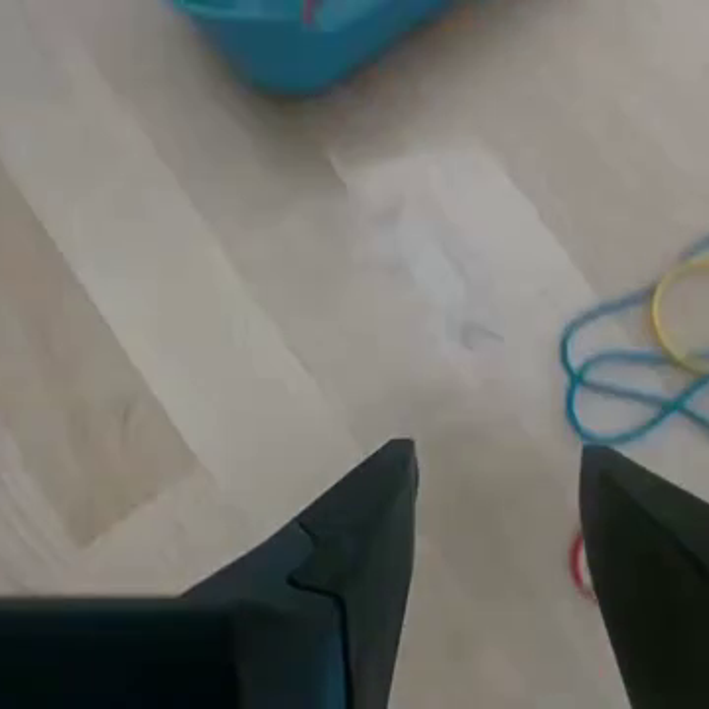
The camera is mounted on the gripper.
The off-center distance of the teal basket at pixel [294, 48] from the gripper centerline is 5.4 centimeters to the left.
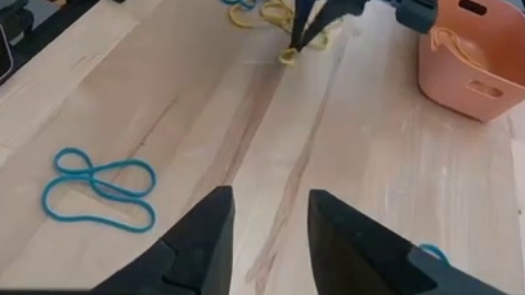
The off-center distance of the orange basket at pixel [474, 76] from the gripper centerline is 20.6 centimeters to the right.
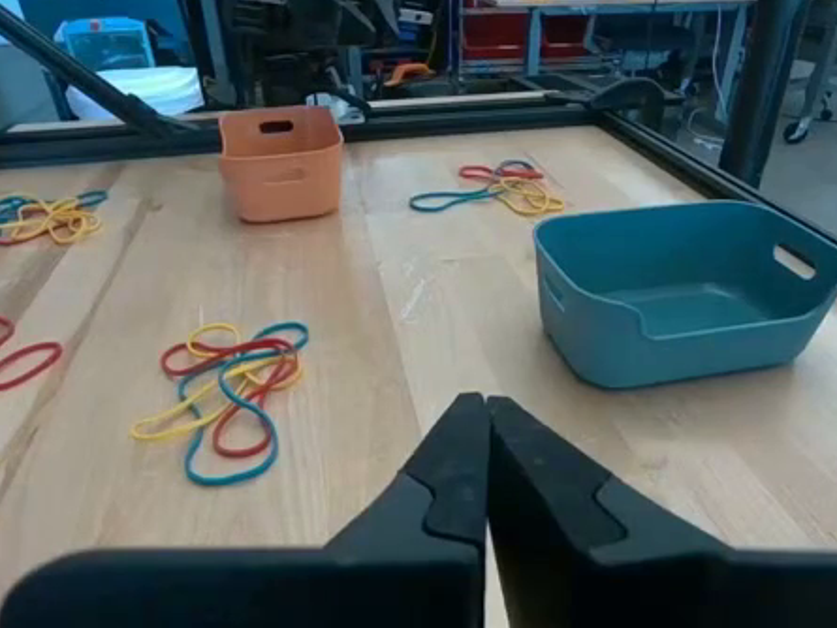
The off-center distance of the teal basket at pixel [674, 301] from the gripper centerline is 14.4 centimeters to the right.
